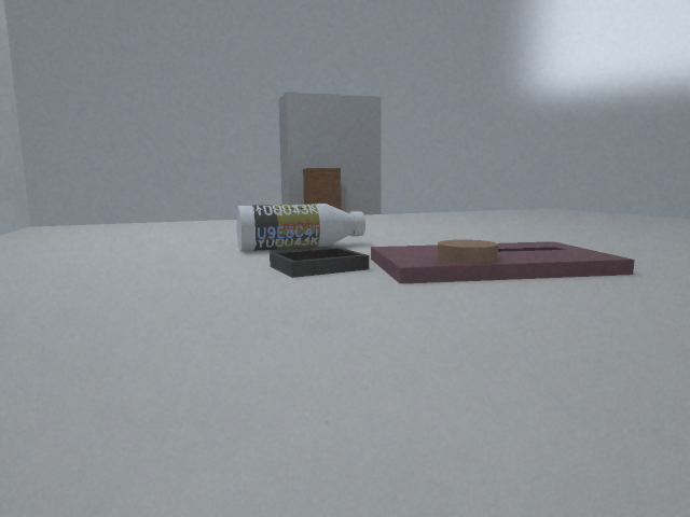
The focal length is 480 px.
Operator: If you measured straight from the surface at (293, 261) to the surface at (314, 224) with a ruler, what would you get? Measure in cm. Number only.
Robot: 15.0
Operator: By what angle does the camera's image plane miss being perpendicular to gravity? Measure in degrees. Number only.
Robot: 81
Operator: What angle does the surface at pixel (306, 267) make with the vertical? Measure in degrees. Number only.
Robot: 1
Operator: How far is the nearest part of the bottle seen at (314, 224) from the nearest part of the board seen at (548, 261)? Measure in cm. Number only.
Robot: 8.4
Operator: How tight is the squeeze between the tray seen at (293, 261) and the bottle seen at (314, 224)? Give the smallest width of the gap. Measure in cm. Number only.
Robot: 7.6
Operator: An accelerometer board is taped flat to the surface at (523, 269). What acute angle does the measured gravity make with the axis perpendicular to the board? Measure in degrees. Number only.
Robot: 89
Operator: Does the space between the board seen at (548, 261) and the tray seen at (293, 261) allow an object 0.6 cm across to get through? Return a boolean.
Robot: true
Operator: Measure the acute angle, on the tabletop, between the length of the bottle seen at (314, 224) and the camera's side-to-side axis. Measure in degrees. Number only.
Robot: 18
